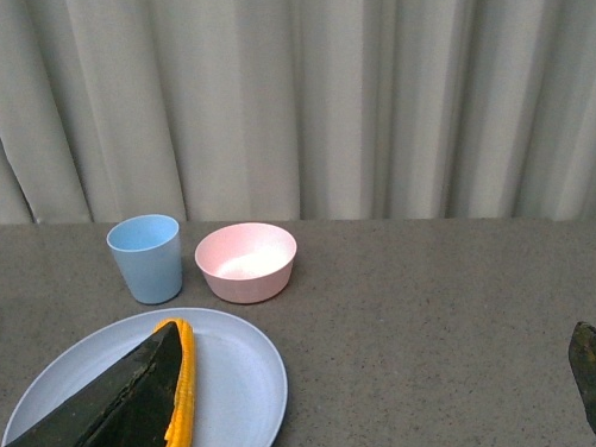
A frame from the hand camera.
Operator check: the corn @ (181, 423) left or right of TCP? Hmm, left.
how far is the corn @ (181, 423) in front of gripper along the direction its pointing Close to 163 mm.
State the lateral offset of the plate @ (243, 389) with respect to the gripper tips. My estimate is 83 mm left.
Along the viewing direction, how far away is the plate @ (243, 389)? Around 422 mm.
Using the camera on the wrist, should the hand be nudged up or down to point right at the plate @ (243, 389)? Shift down, then it points at the plate @ (243, 389).
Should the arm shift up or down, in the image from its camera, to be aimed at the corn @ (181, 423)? Down, as the camera sees it.
